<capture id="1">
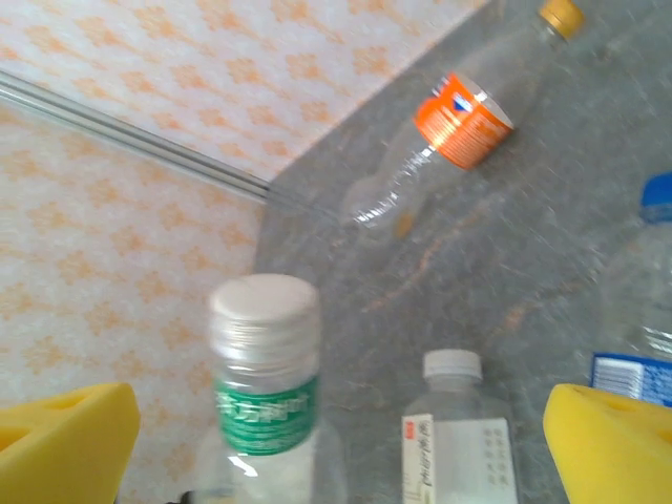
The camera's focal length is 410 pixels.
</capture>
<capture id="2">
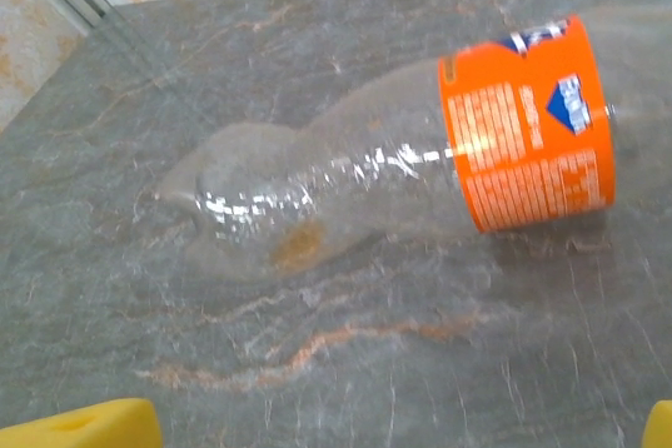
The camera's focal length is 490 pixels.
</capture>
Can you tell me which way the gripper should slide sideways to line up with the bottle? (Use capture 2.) right
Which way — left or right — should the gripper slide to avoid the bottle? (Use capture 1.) left
